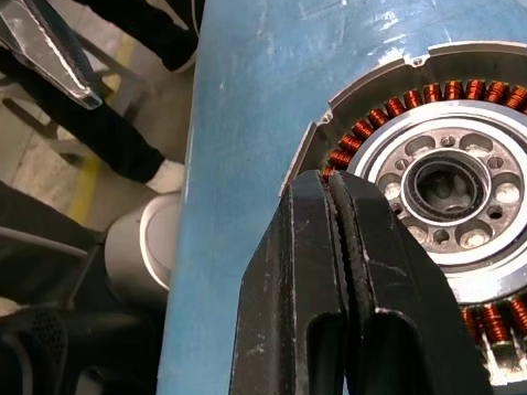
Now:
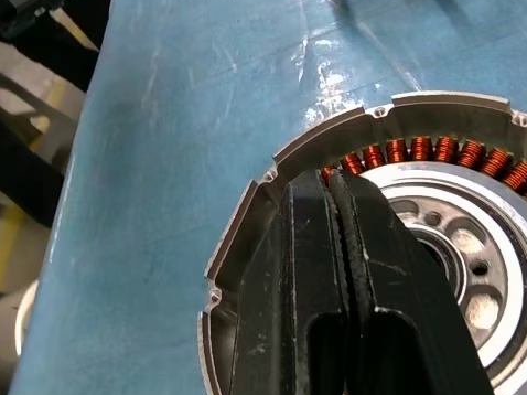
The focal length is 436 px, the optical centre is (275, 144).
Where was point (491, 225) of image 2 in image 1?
[511, 145]
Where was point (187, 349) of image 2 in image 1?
hidden
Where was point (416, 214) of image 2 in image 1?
[449, 140]
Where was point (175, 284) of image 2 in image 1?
[246, 212]
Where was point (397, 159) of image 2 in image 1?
[433, 99]
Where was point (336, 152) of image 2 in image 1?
[381, 98]
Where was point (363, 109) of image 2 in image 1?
[403, 60]
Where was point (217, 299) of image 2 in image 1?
hidden
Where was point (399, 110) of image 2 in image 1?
[434, 60]
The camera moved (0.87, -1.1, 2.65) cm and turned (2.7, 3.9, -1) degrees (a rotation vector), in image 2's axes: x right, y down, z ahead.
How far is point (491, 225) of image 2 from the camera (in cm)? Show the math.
In image 1: (511, 145)
Lens distortion: small
Corrected for the turn = (511, 145) rotated by (-2.7, -3.9, 1) degrees = (474, 169)
Parallax in y = 169 - 225 = -56 px
Pixels from centre = 169 - 144 = 25 px
Depth = (focal length · move down - pixels from centre · move ahead) / parallax = (436 · (-1.1) - 25 · 2.65) / (-56) = (-479.6 - 66.25) / (-56) = -545.85 / (-56) = 9.7 cm
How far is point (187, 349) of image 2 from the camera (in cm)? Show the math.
In image 1: hidden, so can't triangulate
Estimated depth ≈ 12.3 cm
